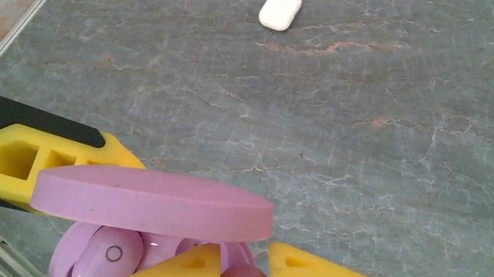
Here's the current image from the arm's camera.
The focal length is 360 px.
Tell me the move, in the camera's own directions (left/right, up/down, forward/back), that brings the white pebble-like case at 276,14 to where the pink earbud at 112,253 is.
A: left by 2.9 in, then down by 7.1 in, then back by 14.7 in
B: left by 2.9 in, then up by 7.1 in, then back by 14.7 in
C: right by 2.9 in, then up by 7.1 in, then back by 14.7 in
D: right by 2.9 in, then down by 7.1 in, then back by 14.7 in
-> A
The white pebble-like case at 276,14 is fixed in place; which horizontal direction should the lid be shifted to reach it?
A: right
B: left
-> A
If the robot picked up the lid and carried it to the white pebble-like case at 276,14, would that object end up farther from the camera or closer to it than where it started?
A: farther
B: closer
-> A
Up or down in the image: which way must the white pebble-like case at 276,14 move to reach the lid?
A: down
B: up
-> A
